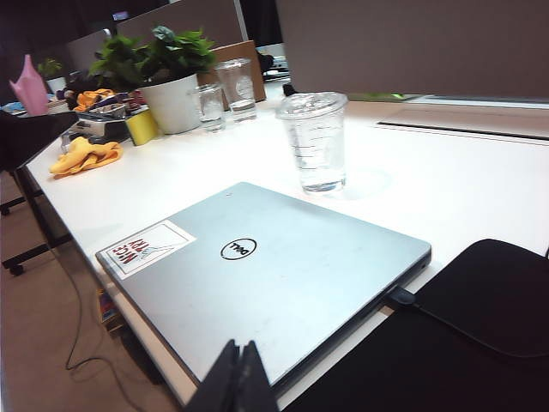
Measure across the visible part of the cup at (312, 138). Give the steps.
Physical span ≈ 13.5 cm
Endpoints: (312, 93), (312, 192)
Span in pixels = 192 - 93 = 99 px
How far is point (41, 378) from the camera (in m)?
1.428
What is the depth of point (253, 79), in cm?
116.0
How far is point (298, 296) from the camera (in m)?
0.332
